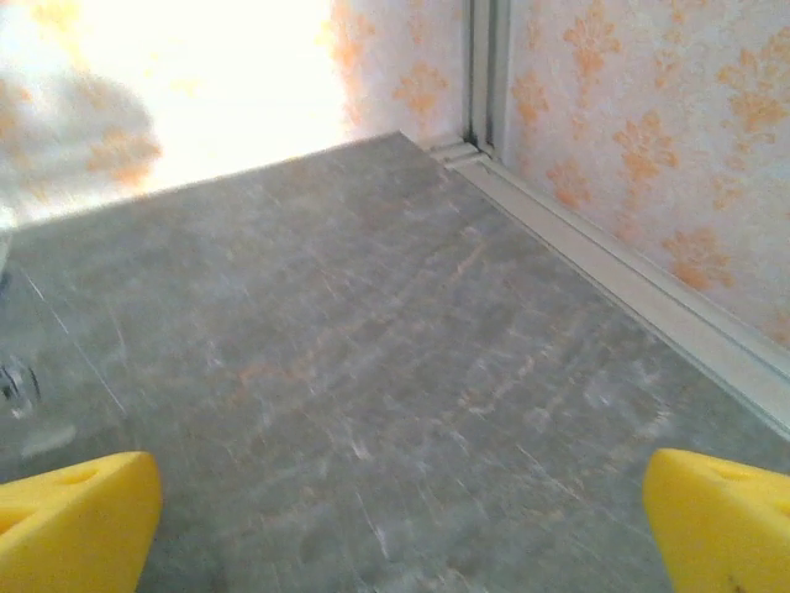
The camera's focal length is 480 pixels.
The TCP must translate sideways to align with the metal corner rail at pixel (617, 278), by 0.14 metres to the right.
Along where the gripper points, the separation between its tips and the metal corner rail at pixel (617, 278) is 0.22 metres.
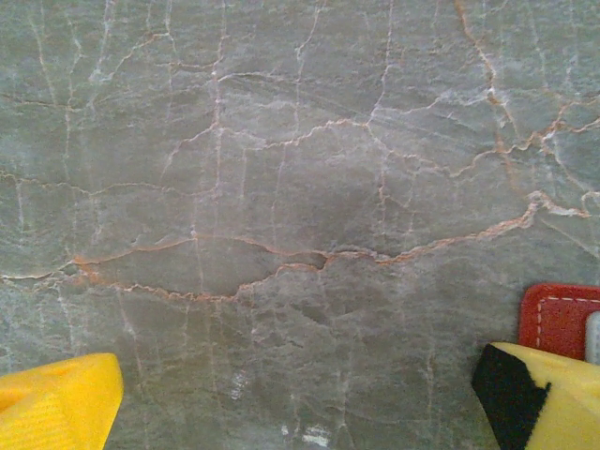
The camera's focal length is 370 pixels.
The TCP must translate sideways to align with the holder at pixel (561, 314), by 0.06 metres to the right.
